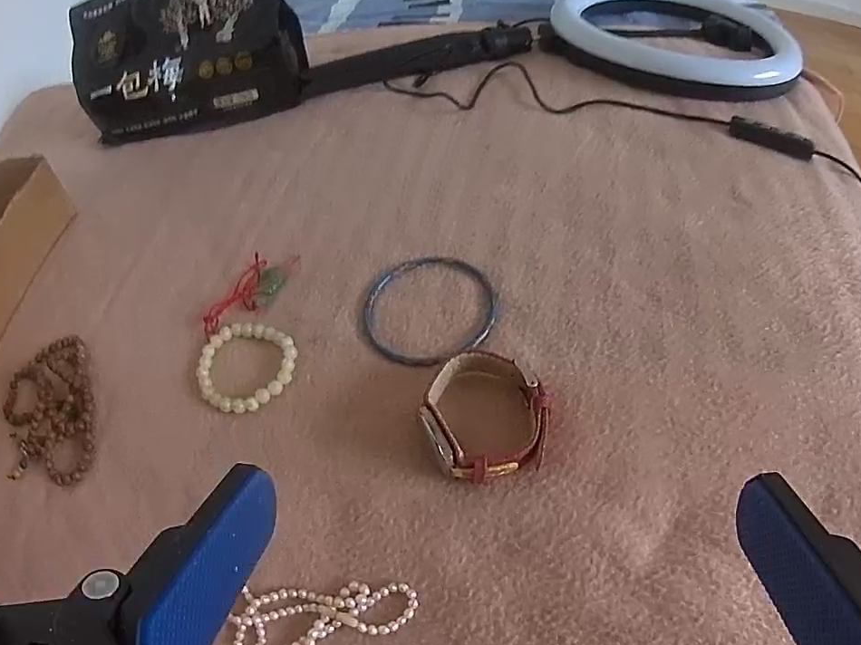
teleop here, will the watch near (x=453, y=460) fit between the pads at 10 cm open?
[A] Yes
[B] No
[A] Yes
